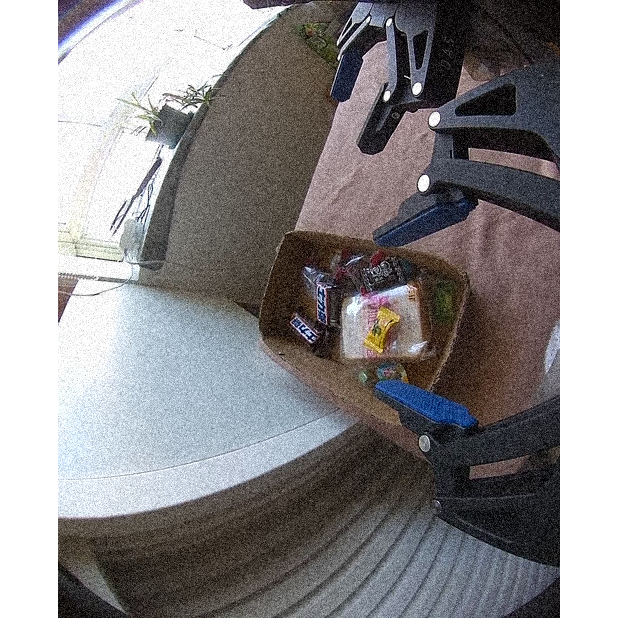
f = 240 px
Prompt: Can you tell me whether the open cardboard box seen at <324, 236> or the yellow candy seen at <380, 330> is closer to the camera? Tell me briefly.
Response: The yellow candy, it seems.

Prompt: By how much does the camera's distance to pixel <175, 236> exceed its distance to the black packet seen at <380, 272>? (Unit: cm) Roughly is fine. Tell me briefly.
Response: Roughly 34 centimetres.

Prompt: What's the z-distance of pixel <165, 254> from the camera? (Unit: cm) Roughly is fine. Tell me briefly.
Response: Maybe 59 centimetres.

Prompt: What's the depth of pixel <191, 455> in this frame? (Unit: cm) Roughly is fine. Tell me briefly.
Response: It's 17 centimetres away.

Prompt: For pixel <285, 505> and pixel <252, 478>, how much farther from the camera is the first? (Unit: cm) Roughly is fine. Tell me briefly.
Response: Just about 9 centimetres.

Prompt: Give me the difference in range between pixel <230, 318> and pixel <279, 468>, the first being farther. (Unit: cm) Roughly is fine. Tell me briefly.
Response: Around 39 centimetres, I think.

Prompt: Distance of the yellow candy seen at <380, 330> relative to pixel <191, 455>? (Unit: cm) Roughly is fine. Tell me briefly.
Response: Estimated: 23 centimetres.

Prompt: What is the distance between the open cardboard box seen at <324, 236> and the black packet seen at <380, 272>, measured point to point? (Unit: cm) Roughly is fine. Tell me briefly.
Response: That's roughly 9 centimetres.

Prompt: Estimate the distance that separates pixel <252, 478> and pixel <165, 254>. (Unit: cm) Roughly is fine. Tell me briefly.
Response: It comes to 66 centimetres.

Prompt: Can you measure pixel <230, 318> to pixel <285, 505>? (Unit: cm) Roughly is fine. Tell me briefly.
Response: They're about 45 centimetres apart.

